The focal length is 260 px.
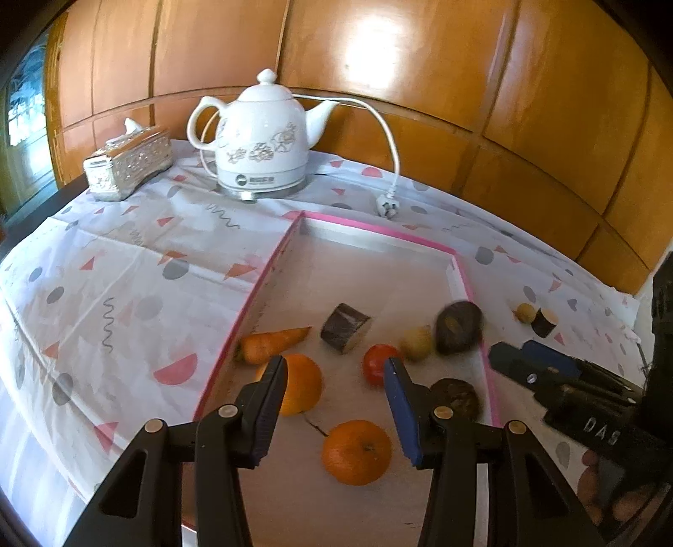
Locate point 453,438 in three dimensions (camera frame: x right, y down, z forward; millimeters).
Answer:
(35, 42, 61)

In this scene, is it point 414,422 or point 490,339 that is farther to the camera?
point 490,339

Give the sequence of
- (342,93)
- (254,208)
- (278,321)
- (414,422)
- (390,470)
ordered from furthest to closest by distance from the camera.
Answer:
(342,93)
(254,208)
(278,321)
(390,470)
(414,422)

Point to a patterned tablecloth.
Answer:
(105, 269)

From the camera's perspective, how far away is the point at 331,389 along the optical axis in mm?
169

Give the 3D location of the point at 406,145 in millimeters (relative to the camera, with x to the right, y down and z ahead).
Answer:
(134, -268, 402)

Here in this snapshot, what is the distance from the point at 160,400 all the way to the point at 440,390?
194 millimetres

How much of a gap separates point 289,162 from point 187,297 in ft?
0.77

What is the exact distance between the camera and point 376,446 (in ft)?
0.38

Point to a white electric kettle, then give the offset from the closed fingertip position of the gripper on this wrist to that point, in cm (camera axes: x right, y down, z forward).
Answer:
(263, 139), offset (-9.1, -23.6, 15.6)

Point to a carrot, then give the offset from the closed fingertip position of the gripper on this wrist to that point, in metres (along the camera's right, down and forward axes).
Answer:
(274,343), offset (-0.040, -0.001, 0.039)

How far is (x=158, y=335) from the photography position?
17.5 centimetres

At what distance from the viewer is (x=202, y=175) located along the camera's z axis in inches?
15.26

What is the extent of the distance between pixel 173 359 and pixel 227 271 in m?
0.10

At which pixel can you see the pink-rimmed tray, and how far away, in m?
(379,229), 0.278 m

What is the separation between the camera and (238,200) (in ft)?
1.07

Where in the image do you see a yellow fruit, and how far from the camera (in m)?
[417,343], 0.183 m

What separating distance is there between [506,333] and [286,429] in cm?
25.0

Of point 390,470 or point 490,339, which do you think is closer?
point 390,470

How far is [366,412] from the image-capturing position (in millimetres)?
161

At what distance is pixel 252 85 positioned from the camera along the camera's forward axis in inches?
14.60

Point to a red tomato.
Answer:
(379,364)

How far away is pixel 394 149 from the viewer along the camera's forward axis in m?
0.31
